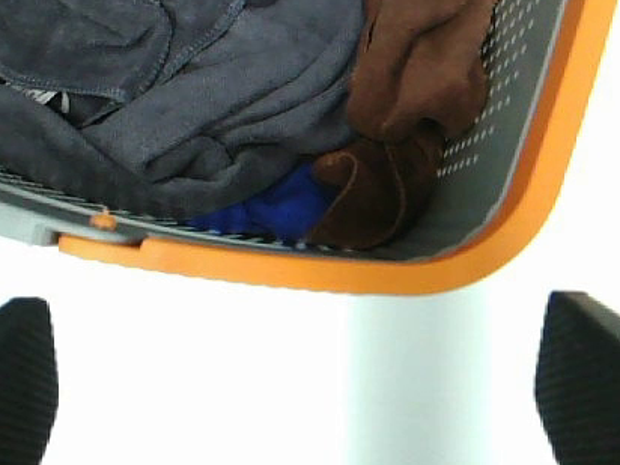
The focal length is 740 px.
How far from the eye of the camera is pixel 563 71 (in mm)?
219

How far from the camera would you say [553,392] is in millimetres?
120

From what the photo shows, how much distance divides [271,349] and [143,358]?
0.224 feet

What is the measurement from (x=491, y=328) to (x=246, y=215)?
15.6 centimetres

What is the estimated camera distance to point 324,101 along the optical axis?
1.098 feet

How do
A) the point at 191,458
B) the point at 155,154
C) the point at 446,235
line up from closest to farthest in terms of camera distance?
the point at 446,235, the point at 155,154, the point at 191,458

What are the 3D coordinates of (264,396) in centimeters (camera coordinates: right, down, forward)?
(-2.4, 8.6, 40.6)

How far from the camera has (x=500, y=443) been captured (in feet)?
1.332

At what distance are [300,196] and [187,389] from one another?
0.436 ft

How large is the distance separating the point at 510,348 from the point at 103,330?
0.715ft

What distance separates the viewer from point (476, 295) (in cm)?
40.9

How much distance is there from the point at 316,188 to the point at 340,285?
13.2cm

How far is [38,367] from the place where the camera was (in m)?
0.113

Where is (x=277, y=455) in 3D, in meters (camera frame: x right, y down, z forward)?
(-0.017, 0.115, 0.404)

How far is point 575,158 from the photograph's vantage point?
1.354 ft

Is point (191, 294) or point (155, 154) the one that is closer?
point (155, 154)

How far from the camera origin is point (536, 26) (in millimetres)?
260

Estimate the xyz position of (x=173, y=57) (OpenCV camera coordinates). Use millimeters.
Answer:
(-66, -84, 353)

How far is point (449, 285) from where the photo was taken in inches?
8.45

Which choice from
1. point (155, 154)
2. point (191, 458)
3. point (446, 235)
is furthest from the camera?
point (191, 458)

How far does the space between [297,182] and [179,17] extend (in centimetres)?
10.8

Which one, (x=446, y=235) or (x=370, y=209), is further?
(x=370, y=209)

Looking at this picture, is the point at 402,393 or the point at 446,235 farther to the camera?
the point at 402,393
